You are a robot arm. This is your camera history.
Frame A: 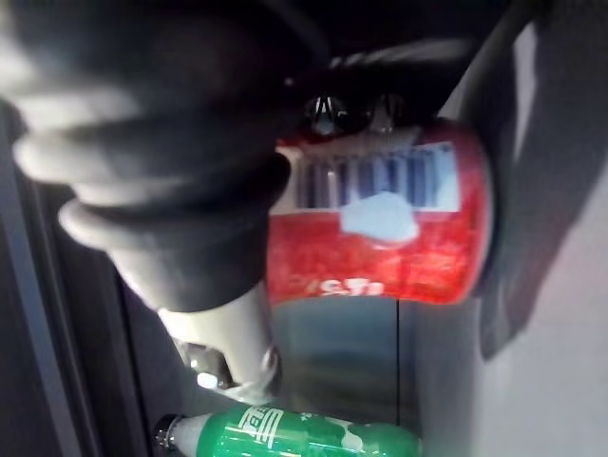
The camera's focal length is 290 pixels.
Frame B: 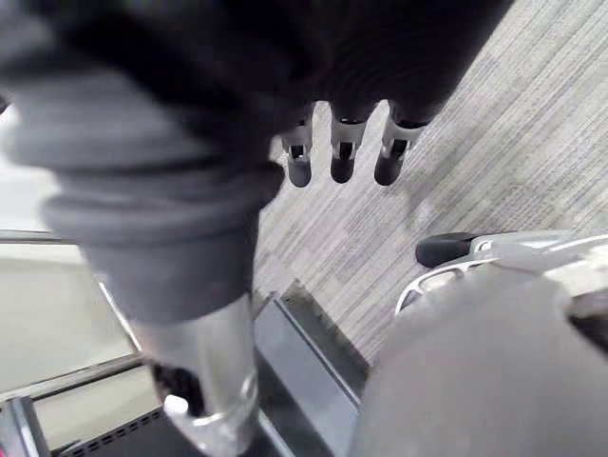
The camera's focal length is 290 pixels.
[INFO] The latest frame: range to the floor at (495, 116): 54 centimeters
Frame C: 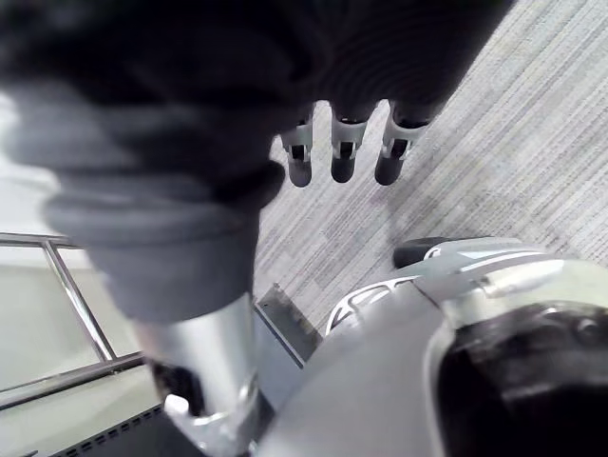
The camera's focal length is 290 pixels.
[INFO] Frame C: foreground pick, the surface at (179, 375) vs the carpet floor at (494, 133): the surface at (179, 375)
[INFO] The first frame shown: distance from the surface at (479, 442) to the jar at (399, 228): 8 centimeters
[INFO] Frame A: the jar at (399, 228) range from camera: 8 centimeters
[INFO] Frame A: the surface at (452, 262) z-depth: 9 centimeters
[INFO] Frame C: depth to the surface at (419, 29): 6 centimeters
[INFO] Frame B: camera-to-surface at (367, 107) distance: 10 centimeters
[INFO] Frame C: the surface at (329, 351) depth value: 10 centimeters
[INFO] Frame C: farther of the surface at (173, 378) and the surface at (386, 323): the surface at (386, 323)
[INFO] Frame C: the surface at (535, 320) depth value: 9 centimeters
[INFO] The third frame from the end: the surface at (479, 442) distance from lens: 10 centimeters
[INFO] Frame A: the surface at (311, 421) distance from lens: 25 centimeters
